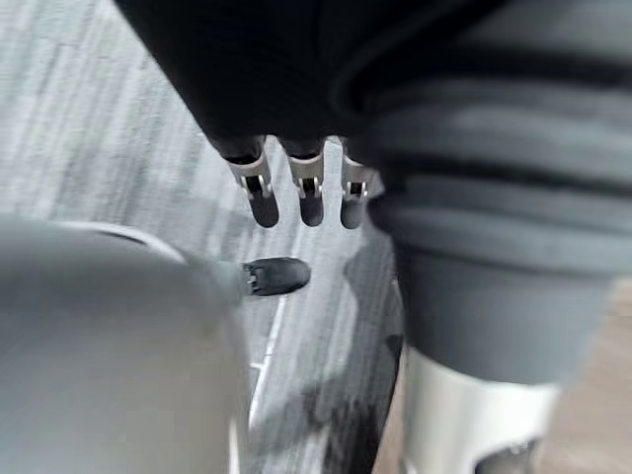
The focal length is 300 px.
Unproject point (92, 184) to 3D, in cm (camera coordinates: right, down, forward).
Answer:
(-40.2, -10.8, 51.9)

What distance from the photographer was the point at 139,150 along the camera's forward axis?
531mm

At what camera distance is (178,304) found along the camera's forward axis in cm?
13.4

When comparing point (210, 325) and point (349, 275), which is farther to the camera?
point (349, 275)

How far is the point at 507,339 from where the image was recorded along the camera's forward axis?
0.062 meters

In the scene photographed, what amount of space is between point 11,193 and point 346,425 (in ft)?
2.350

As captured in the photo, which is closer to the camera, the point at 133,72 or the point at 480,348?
the point at 480,348

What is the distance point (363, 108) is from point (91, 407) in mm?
107

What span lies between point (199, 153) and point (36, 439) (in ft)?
1.787

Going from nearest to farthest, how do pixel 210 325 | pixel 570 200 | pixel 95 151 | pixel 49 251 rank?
pixel 570 200 < pixel 49 251 < pixel 210 325 < pixel 95 151

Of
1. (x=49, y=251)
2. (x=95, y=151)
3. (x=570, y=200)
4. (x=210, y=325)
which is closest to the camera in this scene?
(x=570, y=200)

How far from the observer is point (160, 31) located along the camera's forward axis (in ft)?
0.189

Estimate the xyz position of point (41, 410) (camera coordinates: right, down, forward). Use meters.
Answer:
(-0.068, 0.040, 0.071)

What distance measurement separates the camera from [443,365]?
0.070 meters

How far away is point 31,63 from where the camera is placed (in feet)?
1.688

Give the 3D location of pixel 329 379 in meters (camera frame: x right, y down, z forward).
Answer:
(0.010, 0.256, 0.574)

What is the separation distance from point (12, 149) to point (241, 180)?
62.5 cm

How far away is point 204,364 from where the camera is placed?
0.468 feet

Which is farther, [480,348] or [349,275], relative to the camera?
[349,275]

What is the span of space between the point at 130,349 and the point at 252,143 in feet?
0.270

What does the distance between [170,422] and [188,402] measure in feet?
0.036

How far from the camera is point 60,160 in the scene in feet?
1.682

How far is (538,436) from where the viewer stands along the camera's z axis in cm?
7.3
